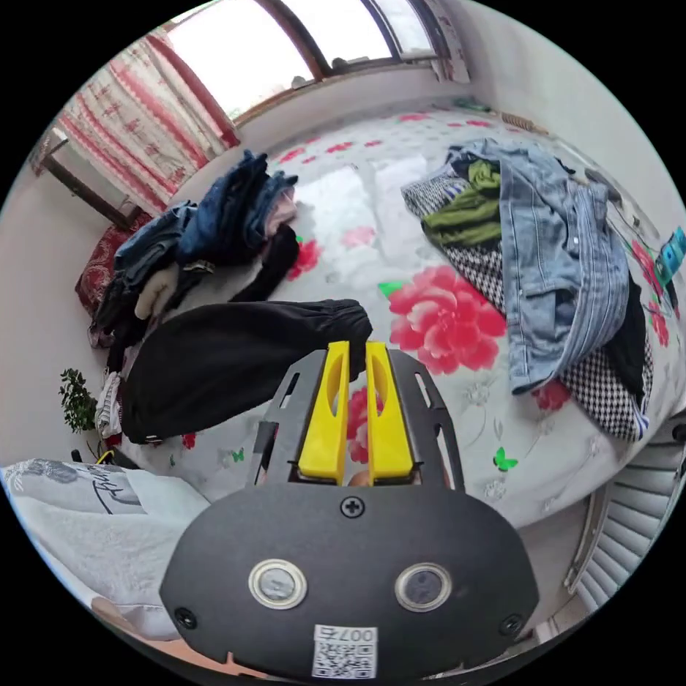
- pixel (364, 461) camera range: 0.255 m
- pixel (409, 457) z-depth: 0.060 m
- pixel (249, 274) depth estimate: 0.499 m
